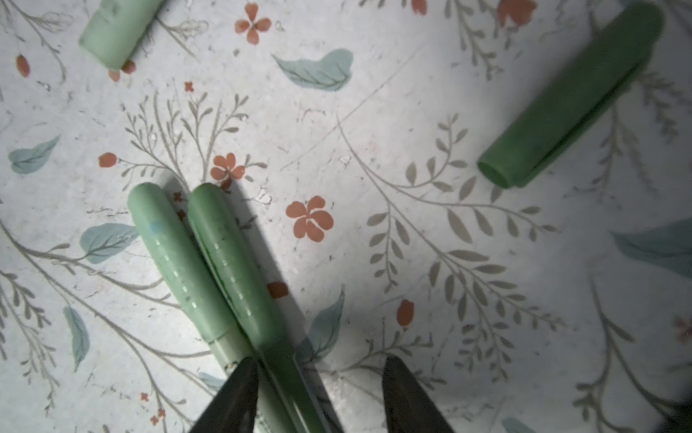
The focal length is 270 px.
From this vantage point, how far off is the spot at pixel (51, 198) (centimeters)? 10.4 cm.
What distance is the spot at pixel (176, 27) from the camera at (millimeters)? 96 mm.
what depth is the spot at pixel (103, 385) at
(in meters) 0.110 m.
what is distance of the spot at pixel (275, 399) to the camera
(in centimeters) 9.5 cm.
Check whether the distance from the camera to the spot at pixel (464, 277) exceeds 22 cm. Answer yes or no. No.
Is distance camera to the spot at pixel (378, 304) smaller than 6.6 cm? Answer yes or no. No.
